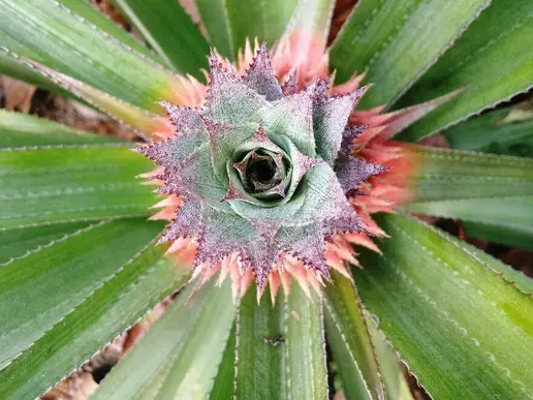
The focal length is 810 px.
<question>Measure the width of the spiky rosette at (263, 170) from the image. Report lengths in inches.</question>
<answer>I'd put it at 3.5in.</answer>
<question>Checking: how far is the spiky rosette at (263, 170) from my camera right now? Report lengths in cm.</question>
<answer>It's 30.9cm away.</answer>
